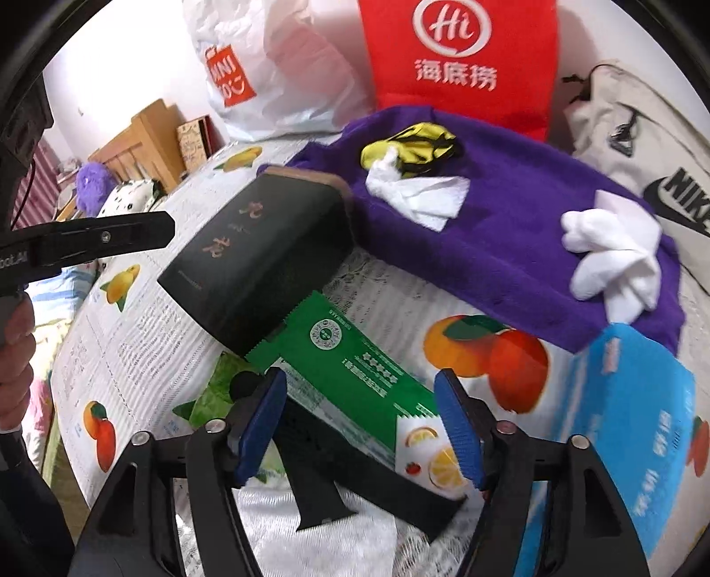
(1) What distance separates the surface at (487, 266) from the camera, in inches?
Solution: 5.6 in
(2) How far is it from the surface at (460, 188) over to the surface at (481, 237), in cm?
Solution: 4.1 cm
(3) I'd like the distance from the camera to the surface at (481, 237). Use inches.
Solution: 7.5 in
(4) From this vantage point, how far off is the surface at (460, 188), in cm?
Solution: 17.9 cm
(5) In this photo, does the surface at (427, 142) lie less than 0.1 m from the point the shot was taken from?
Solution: no
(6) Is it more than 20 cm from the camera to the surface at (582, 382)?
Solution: no
